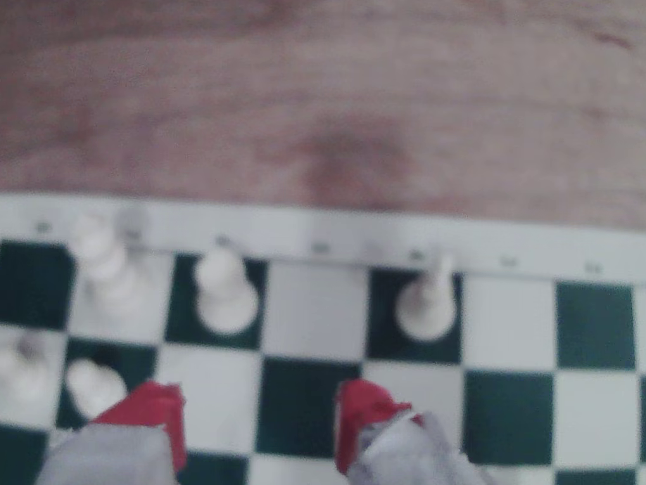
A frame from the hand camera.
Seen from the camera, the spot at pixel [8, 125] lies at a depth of 32.7 cm.
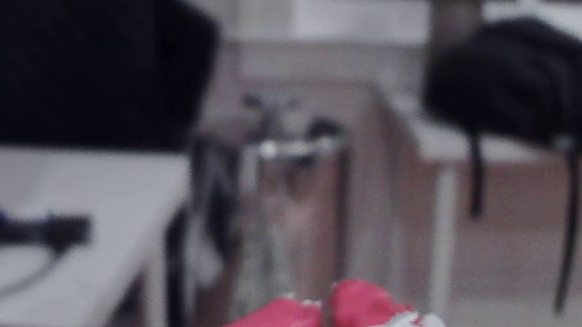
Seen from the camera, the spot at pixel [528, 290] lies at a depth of 179.9 cm.
